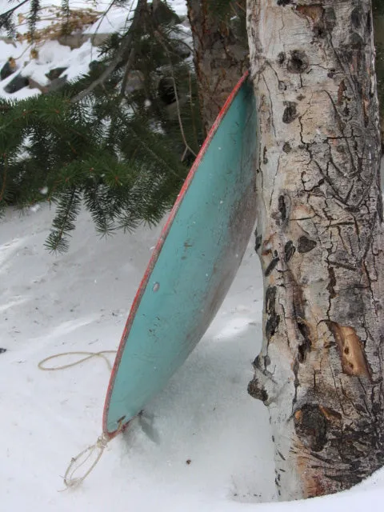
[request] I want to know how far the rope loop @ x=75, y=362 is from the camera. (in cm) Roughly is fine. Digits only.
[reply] 160
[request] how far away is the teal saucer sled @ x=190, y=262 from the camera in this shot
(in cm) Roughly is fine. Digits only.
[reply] 131
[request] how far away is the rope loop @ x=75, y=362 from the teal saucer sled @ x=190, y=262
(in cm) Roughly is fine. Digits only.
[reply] 41
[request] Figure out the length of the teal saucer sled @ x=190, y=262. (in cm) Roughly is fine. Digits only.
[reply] 60
